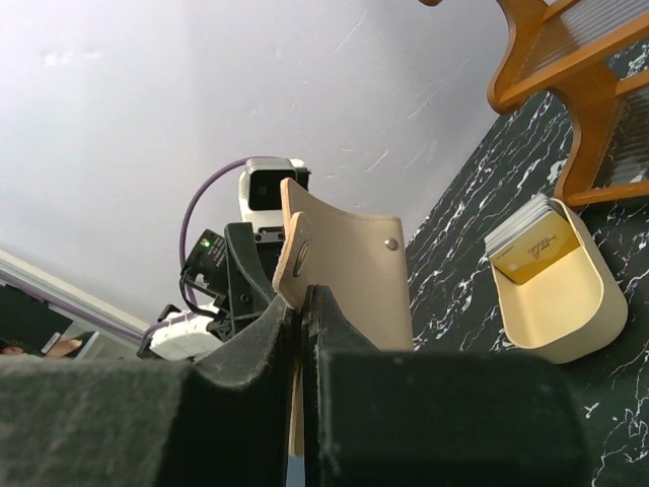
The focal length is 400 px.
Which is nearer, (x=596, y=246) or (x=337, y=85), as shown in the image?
(x=596, y=246)

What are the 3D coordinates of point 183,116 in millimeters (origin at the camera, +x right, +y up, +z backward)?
(-259, 239, -724)

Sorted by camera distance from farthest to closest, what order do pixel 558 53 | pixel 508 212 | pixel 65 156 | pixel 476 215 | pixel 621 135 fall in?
pixel 65 156, pixel 476 215, pixel 508 212, pixel 621 135, pixel 558 53

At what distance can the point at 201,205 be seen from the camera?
2.505ft

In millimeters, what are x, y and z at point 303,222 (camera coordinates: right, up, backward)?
(-7, 8, -132)

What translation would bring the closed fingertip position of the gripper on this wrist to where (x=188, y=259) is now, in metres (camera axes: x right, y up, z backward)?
(-0.126, 0.005, -0.241)

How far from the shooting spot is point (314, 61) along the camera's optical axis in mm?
730

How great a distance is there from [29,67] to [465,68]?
784 mm

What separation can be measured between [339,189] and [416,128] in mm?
193

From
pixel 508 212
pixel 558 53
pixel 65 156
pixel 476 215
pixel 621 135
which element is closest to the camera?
pixel 558 53

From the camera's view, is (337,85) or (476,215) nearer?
(476,215)

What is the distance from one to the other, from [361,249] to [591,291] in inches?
12.73

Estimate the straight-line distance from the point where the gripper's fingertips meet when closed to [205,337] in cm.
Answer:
39.2

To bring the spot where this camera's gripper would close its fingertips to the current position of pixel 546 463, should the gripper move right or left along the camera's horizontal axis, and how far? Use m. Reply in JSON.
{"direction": "right", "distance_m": 0.024}

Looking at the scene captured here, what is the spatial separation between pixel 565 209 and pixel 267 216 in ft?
1.025

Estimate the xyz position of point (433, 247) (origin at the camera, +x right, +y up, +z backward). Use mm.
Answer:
(193, 0, -712)

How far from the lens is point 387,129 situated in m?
0.779

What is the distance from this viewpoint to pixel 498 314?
483 mm

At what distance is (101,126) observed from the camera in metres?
0.711

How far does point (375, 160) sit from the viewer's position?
0.791 metres

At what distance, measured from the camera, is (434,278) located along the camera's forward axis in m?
0.652

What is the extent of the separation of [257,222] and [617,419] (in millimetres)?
333

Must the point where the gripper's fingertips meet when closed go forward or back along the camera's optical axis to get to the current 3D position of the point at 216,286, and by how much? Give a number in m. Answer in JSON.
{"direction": "forward", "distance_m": 0.252}

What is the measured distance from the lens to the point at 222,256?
39.3 cm

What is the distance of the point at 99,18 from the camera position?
0.669m

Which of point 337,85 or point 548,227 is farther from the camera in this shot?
point 337,85

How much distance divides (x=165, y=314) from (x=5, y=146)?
0.433m
